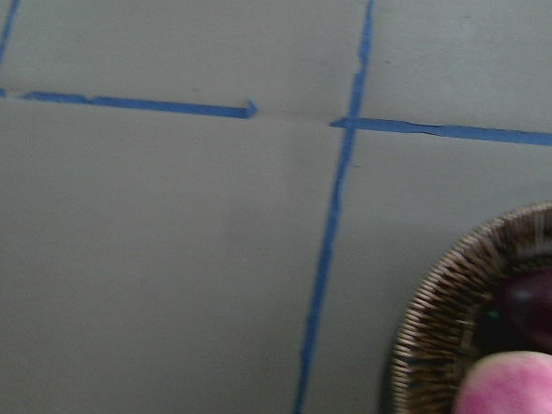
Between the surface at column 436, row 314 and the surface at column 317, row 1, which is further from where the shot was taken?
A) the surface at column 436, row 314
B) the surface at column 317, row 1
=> B) the surface at column 317, row 1
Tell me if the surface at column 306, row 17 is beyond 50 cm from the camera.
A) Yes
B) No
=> B) No
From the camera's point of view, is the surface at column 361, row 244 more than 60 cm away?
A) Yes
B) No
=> B) No
